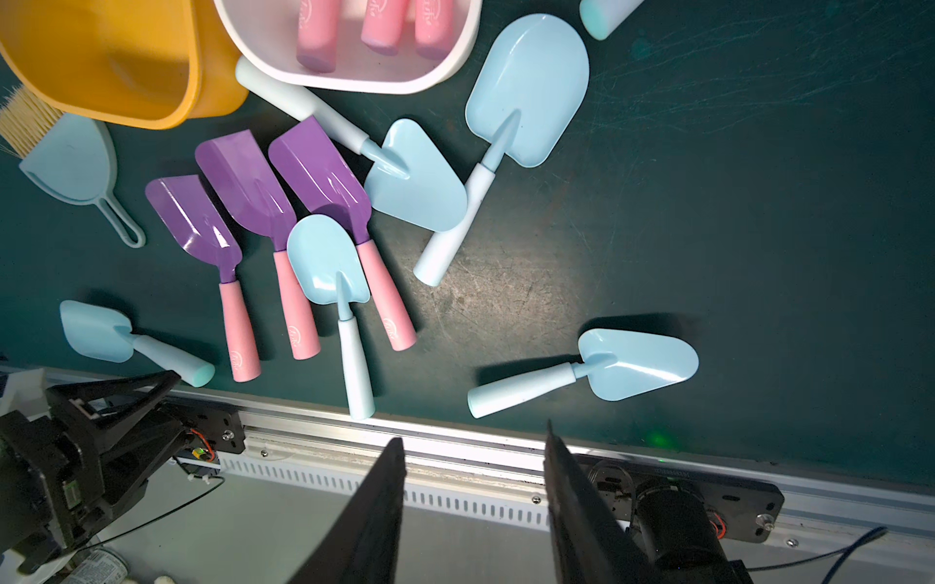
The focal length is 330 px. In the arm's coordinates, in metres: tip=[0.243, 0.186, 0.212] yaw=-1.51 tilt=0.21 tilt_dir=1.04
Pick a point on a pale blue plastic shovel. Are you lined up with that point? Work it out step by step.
Pale blue plastic shovel: pixel (631, 363)
Where the gripper would land: (511, 255)
Error right in the image ≈ 0.108 m
Error up in the image ≈ -0.082 m
Image right, in the arm's axes = (cos(yaw), sin(yaw)) = (cos(-1.51), sin(-1.51)) = (0.061, -0.998)
Image up, in the arm's axes = (-sin(yaw), cos(yaw)) = (0.998, 0.061)
Move = error right × image right + error up × image up = 0.108 × (0.061, -0.998) + (-0.082) × (0.998, 0.061) = (-0.075, -0.113) m
New position = tip + move = (0.243, 0.186) + (-0.075, -0.113) = (0.168, 0.073) m
Distance to move = √((-0.075)² + (-0.113)²) = 0.136 m
Lined up (within 0.02 m)? 0.136 ≥ 0.02, so no
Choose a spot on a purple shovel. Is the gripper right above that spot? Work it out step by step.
Purple shovel: pixel (177, 195)
Where the gripper would land: (511, 255)
Error right in the image ≈ -0.304 m
Error up in the image ≈ 0.042 m
Image right, in the arm's axes = (cos(yaw), sin(yaw)) = (cos(-1.51), sin(-1.51)) = (0.061, -0.998)
Image up, in the arm's axes = (-sin(yaw), cos(yaw)) = (0.998, 0.061)
Move = error right × image right + error up × image up = -0.304 × (0.061, -0.998) + 0.042 × (0.998, 0.061) = (0.023, 0.306) m
New position = tip + move = (0.243, 0.186) + (0.023, 0.306) = (0.266, 0.492) m
Distance to move = √(0.023² + 0.306²) = 0.307 m
Lined up (within 0.02 m)? 0.307 ≥ 0.02, so no
